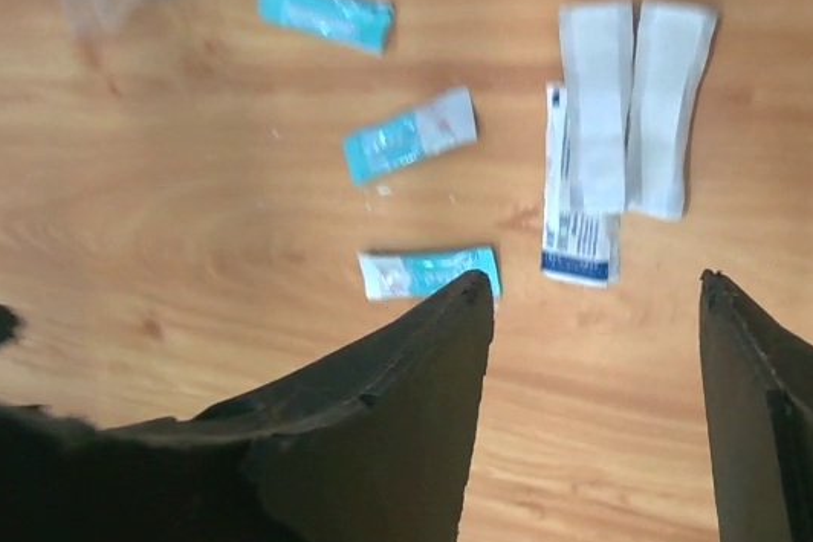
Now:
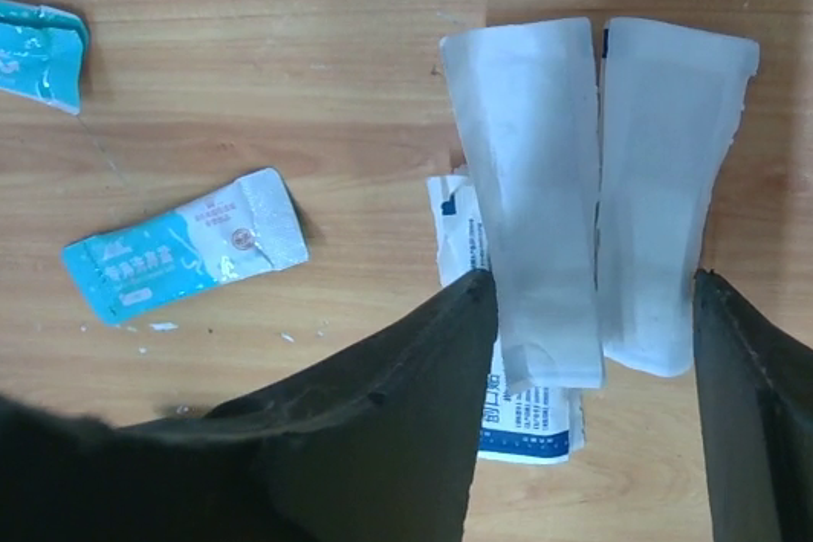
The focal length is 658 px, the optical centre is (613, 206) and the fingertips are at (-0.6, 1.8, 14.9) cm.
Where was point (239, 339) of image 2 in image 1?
[424, 200]
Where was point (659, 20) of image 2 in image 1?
[666, 2]
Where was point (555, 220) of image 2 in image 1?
[606, 107]
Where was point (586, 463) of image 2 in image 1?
[618, 294]
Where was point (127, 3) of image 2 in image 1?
out of view
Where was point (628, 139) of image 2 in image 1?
[646, 68]
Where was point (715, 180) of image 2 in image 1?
[696, 94]
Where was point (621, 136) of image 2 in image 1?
[642, 66]
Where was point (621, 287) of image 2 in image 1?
[640, 159]
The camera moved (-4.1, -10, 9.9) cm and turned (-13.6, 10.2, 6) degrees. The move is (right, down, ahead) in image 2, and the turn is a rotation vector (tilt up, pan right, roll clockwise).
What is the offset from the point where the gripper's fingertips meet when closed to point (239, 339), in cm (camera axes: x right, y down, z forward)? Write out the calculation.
Same point in image 1: (424, 200)
Lens distortion: small
Corrected for the turn = (424, 200) rotated by (13.6, -10.2, -6) degrees = (273, 63)
Shift in y = 63 - 339 = -276 px
Pixels from centre = 63 - 206 = -143 px
Depth = (focal length * move down - pixels from centre * move ahead) / shift = (658 * (-10) - (-143) * 9.9) / (-276) = (-6580 - (-1415.7)) / (-276) = -5164.3 / (-276) = 18.7 cm
Right of the camera ~ -10.8 cm
Down from the camera ~ 3.8 cm
From the fingertips = (right, down, depth) - fingertips = (-10.8, 3.8, 18.7) - (-0.6, 1.8, 14.9) = (-10.2, 2.0, 3.8) cm
Would closing now pinch that exact spot? no
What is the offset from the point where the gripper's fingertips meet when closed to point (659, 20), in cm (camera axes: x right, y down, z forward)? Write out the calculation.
Same point in image 1: (666, 2)
Lens distortion: small
Corrected for the turn = (666, 2) rotated by (13.6, -10.2, -6) degrees = (514, -187)
Shift in y = -187 - 20 = -207 px
Pixels from centre = -187 - 206 = -393 px
Depth = (focal length * move down - pixels from centre * move ahead) / shift = (658 * (-10) - (-393) * 9.9) / (-207) = (-6580 - (-3890.7)) / (-207) = -2689.3 / (-207) = 13.0 cm
Right of the camera = (x - centre x) * depth / focal length = (659 - 613) * 13.0 / 658 = 0.9 cm
Down from the camera = (y - centre y) * depth / focal length = (20 - 206) * 13.0 / 658 = -3.7 cm
From the fingertips = (right, down, depth) - fingertips = (0.9, -3.7, 13.0) - (-0.6, 1.8, 14.9) = (1.5, -5.5, -1.9) cm
Would closing now pinch that exact spot? no
